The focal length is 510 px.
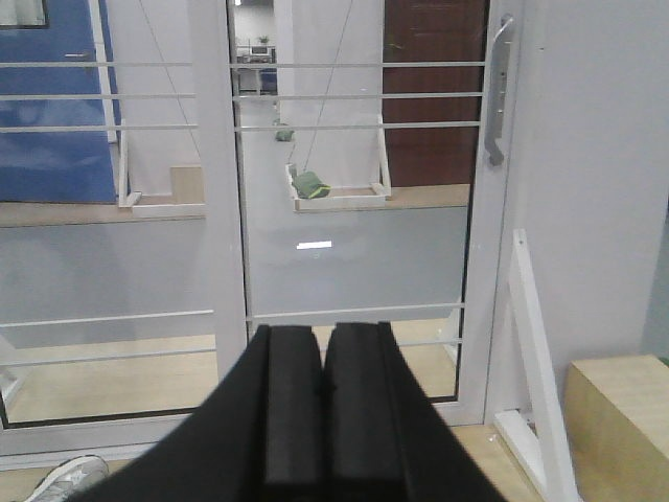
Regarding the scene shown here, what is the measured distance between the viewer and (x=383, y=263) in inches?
50.33

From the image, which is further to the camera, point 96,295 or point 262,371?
point 96,295

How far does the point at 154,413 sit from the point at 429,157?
96.6 centimetres

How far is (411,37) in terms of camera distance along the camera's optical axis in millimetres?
1116

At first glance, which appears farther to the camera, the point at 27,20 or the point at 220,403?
the point at 27,20

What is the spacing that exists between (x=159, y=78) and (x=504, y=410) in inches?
48.59

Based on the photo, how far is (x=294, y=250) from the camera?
4.086ft

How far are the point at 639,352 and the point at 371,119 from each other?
990mm

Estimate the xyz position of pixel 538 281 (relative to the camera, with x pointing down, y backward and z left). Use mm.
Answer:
(137, -1322, -548)

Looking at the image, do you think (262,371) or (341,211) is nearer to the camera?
(262,371)

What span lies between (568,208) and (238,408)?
1343mm

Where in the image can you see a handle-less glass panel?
(105, 209)

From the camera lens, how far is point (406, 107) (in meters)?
1.162

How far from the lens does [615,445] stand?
1.206 metres

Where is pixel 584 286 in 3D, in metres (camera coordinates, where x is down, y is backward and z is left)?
(0.150, -1.345, -0.675)

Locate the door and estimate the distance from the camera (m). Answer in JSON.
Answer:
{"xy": [356, 240], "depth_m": 1.253}

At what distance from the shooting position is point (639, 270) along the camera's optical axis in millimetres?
1354

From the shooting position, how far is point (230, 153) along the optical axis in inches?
44.72

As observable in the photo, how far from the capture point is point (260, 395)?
8.9 cm
